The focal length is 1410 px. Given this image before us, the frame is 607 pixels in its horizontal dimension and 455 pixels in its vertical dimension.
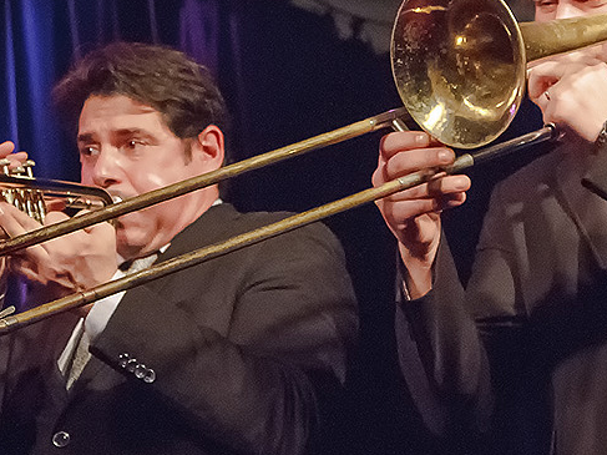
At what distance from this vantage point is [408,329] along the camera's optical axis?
2.57m

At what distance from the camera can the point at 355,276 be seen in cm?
341

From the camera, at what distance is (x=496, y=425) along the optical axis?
3177mm

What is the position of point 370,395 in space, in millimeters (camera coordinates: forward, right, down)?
(3294, 156, 392)

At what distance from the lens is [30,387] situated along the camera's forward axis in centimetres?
286

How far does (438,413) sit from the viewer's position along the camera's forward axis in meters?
2.59

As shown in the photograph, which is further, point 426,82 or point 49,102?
point 49,102

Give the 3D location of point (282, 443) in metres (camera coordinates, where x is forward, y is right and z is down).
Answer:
(2.61, -0.04, 0.40)

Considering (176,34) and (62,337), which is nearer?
(62,337)

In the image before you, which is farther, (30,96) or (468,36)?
(30,96)

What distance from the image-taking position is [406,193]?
2.53 meters

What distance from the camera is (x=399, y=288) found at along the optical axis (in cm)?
258

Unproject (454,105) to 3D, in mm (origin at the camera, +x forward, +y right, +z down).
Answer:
(2573, 274, -222)

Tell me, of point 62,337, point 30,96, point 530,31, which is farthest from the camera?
point 30,96

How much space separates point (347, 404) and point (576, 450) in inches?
39.5

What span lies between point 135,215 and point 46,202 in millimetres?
187

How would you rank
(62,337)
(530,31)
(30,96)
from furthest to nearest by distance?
(30,96)
(62,337)
(530,31)

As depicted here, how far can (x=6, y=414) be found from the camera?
9.37 feet

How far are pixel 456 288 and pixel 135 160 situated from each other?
85 centimetres

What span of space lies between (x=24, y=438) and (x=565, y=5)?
1.39 meters

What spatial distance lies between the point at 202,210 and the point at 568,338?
92 centimetres

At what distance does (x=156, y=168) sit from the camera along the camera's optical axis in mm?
3042

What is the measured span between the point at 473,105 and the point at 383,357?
3.05 feet
